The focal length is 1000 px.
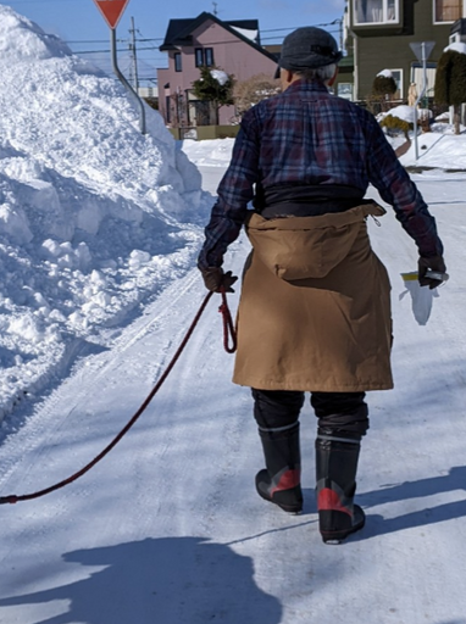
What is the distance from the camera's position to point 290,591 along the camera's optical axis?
3488mm

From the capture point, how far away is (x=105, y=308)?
311 inches

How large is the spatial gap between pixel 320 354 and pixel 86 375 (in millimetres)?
2841

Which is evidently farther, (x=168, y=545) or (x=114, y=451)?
(x=114, y=451)

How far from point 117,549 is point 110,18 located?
10174 millimetres

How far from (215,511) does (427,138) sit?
28.6 m

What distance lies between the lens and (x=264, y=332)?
3.91 m

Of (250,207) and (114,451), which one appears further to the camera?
(114,451)

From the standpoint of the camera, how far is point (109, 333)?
7.44 m

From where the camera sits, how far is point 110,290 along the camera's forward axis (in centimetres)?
860

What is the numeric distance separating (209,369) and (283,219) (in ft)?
8.94

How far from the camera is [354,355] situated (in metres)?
3.82

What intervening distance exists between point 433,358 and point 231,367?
1320 mm

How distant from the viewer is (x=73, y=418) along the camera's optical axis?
549cm

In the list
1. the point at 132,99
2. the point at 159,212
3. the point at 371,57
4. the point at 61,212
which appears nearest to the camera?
the point at 61,212

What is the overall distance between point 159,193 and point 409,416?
779 cm

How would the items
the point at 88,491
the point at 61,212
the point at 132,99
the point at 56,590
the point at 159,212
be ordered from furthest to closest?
the point at 132,99
the point at 159,212
the point at 61,212
the point at 88,491
the point at 56,590

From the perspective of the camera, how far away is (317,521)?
409 centimetres

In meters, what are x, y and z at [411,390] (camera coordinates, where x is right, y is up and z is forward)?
(1.05, -0.46, 5.81)

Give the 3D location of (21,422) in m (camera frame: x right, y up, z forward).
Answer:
(-1.16, -0.60, 5.46)

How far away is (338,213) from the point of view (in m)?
3.77

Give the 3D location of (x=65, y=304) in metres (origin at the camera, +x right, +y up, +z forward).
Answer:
(-1.32, 0.06, 7.88)

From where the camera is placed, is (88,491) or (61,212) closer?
(88,491)
